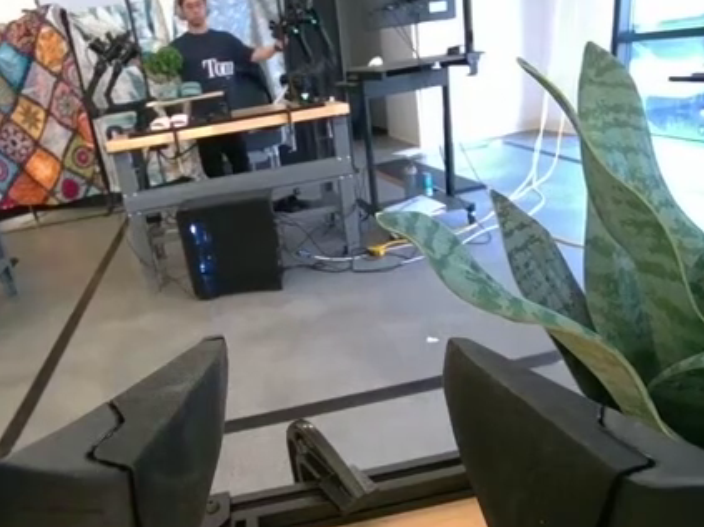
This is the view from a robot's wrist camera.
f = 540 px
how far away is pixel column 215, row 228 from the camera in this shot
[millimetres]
2792 mm.
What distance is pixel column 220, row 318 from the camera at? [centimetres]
266.2 cm.
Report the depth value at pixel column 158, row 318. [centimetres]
273.8 cm.
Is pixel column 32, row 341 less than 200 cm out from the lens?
No.
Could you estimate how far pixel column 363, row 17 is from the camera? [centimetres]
288.2 cm.
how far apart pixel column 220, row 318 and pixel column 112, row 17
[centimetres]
329.8 cm.
